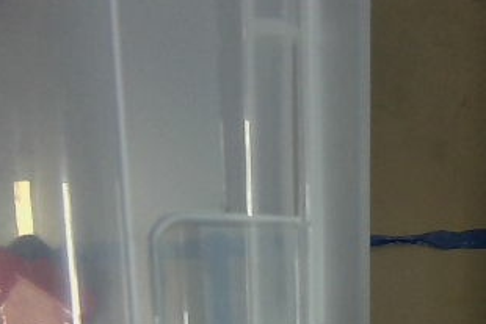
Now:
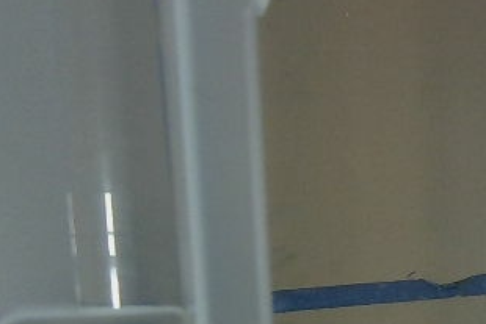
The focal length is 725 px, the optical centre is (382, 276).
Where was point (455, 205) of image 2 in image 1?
out of view
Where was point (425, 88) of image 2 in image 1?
out of view
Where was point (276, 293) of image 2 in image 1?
out of view
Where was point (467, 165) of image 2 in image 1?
out of view
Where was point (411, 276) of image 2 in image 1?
out of view
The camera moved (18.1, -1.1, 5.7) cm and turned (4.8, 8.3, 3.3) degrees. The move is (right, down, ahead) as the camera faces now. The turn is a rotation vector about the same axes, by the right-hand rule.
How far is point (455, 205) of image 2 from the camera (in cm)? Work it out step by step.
In image 1: out of view, so can't triangulate
Depth by eye ≈ 33.0 cm
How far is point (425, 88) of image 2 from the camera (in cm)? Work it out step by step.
In image 1: out of view, so can't triangulate
Depth by eye ≈ 32.0 cm
